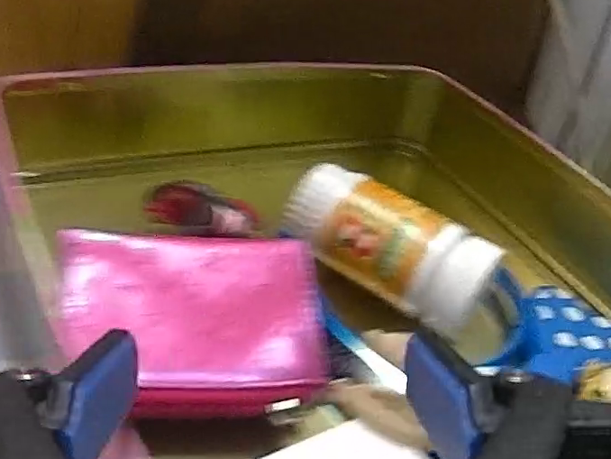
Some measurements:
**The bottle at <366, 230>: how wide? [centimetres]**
It's about 4.7 cm across.

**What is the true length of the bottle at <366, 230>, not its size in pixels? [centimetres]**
10.5 cm.

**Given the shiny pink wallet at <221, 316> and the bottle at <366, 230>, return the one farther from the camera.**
It would be the bottle.

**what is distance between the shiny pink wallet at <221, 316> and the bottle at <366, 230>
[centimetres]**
About 9.8 cm, straight-line.

